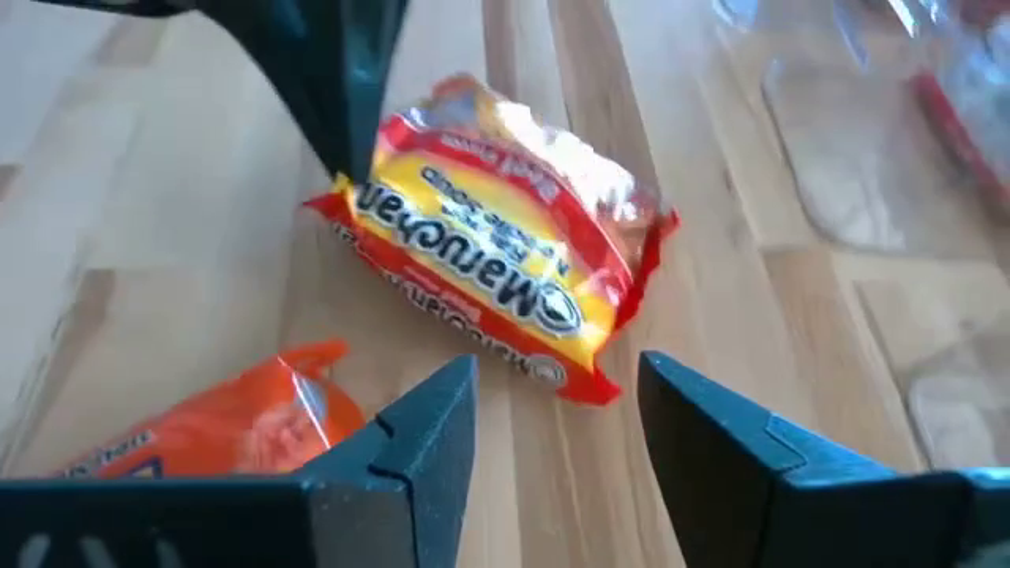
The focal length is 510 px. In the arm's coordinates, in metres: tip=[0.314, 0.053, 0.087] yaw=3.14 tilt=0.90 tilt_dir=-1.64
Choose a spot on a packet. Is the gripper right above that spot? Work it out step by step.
Packet: at (507, 226)
Going straight down, the gripper lands at: (519, 468)
Error right in the picture: about -0.009 m
Error up in the picture: about 0.078 m
Picture right, in the arm's axes = (cos(yaw), sin(yaw)) = (cos(3.14), sin(3.14)) = (-1.000, 0.002)
Picture up, in the arm's axes = (-sin(yaw), cos(yaw)) = (-0.002, -1.000)
Move = error right * picture right + error up * picture up = -0.009 * (-1.000, 0.002) + 0.078 * (-0.002, -1.000) = (0.009, -0.078) m
Goal = tip + move = (0.314, 0.053) + (0.009, -0.078) = (0.323, -0.025) m
Length of the move = sqrt(0.009^2 + (-0.078)^2) = 0.079 m
Lined up (within 0.02 m)? 0.079 >= 0.02, so no
